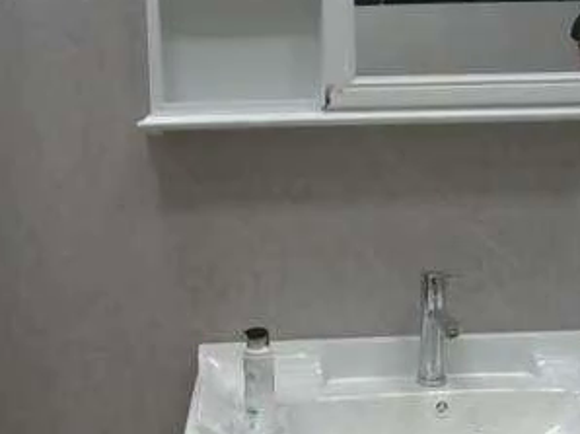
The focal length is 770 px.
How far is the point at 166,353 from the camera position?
53.04 inches

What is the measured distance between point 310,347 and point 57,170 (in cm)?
54.1

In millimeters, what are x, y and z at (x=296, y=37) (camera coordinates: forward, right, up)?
(1348, 10, 306)

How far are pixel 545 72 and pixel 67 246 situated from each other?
0.858m

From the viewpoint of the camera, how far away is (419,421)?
1.248 meters

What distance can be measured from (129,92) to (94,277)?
329 millimetres

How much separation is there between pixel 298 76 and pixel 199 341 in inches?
19.54

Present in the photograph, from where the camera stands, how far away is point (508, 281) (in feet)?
4.573

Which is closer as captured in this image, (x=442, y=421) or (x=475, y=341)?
(x=442, y=421)

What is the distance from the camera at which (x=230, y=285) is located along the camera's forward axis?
1.353m

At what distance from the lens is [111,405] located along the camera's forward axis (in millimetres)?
1342

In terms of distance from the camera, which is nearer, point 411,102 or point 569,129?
point 411,102

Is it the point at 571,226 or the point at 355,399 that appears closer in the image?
the point at 355,399

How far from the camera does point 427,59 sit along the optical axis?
1.295 metres

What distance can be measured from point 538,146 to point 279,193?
1.534ft

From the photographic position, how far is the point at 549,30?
1.309 meters

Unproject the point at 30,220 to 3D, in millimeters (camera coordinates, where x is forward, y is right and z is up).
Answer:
(1323, -456, -7)

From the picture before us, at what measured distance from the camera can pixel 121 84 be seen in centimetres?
133.2

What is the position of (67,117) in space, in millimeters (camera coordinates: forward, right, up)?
(1325, -387, 171)

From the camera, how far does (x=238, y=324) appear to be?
4.437 ft

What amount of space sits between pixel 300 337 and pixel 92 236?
0.411 m
